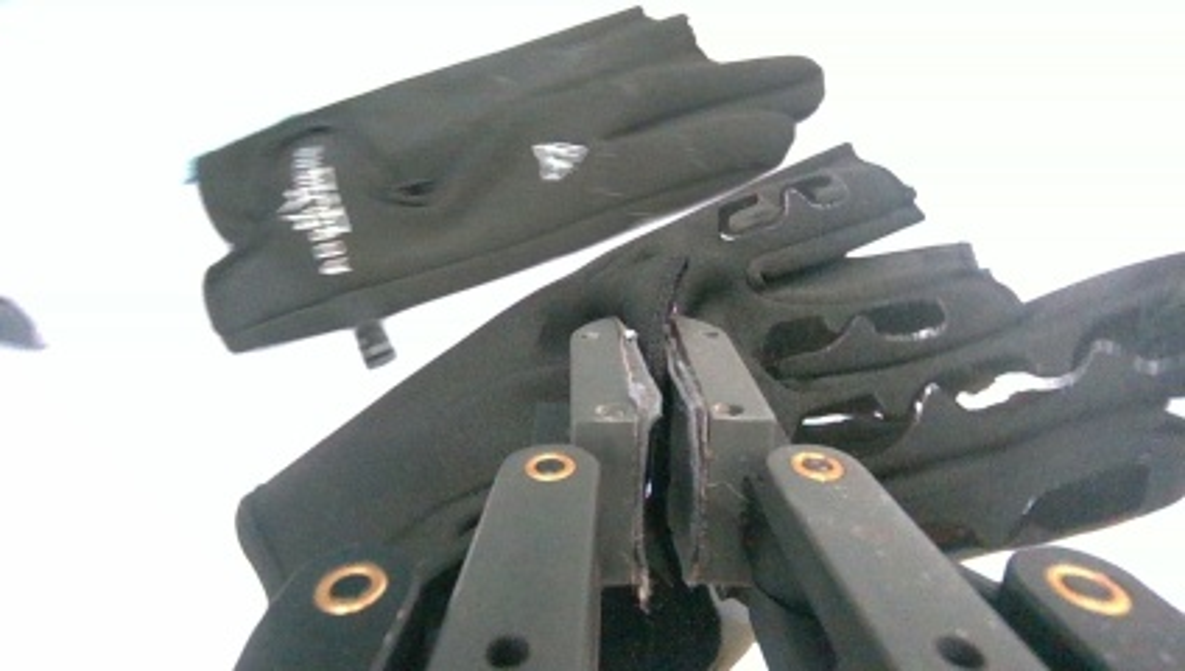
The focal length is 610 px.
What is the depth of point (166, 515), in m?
0.165
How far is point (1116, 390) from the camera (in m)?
0.128
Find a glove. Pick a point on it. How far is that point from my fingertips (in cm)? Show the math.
Where the fingertips would meet: pixel (639, 370), depth ≈ 11.2 cm
Glove: pixel (462, 174), depth ≈ 19.8 cm
Ahead = object depth - fingertip depth = 19.8 - 11.2 = 8.6 cm
Right of the fingertips ≈ -5.1 cm
Down from the fingertips ≈ -5.9 cm
Straight-line distance = √(ahead² + right² + down²) = √(8.6² + (-5.1)² + (-5.9)²) = 11.6 cm
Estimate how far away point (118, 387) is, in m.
0.187
